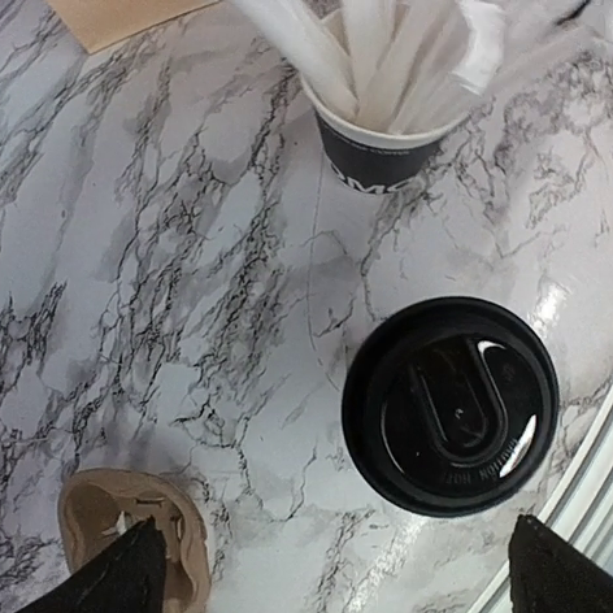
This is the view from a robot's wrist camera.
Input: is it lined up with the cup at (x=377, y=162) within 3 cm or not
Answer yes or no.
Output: no
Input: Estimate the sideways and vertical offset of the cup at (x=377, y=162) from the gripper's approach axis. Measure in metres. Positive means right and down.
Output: [0.022, -0.071]
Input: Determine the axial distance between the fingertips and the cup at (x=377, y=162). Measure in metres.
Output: 0.170
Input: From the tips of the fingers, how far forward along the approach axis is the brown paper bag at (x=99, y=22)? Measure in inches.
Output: 11.3
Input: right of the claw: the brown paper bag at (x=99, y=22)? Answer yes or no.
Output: no
